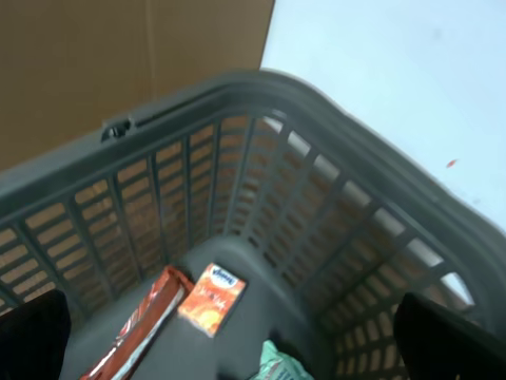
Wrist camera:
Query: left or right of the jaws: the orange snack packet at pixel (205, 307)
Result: The answer is left.
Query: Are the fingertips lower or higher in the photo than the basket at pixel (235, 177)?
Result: The fingertips are lower in the photo.
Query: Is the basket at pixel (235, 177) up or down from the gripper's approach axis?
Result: In the end effector's frame, the vertical direction toward the basket at pixel (235, 177) is down.
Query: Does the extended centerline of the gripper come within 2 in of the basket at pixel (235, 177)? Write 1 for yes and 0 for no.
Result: 0
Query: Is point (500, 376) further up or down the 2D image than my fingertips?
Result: In the 2D image, point (500, 376) appears further down.
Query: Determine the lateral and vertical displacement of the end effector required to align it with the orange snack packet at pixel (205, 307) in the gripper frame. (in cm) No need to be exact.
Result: You'd move 3 cm to the left and 22 cm down.
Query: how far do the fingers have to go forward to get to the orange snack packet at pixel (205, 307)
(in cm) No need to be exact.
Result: 23 cm.
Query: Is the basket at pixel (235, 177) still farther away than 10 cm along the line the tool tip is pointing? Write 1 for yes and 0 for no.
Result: 1
